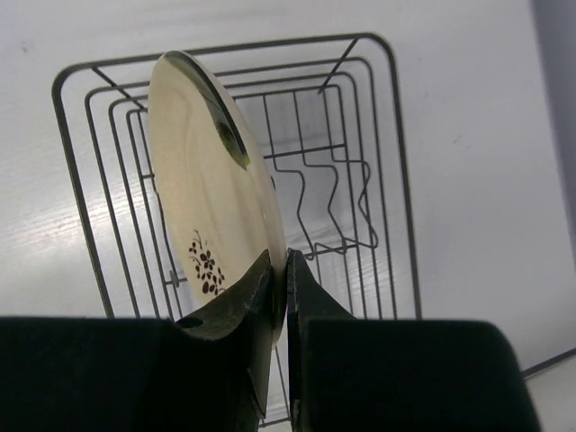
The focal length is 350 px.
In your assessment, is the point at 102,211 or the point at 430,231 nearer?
the point at 102,211

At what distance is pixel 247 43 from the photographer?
1.129 ft

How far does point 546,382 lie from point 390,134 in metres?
0.398

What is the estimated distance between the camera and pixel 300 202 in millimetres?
373

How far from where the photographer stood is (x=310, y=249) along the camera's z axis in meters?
0.384

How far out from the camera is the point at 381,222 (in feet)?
1.302

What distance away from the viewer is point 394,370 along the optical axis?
0.103 ft

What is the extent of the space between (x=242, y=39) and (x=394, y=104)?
6.76 inches

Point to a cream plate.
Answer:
(211, 207)

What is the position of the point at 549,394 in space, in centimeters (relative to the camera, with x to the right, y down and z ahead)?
(34.5, 23.8, 46.8)

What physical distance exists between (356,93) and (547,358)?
434 millimetres

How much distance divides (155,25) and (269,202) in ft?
0.932

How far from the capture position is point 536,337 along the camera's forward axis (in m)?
0.460

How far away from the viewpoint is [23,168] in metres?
0.331

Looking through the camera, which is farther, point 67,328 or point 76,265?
point 76,265

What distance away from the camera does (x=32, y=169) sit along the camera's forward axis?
33.2cm

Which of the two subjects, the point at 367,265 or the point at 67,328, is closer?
the point at 67,328

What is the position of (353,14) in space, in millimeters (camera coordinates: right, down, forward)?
(62, -208, 359)
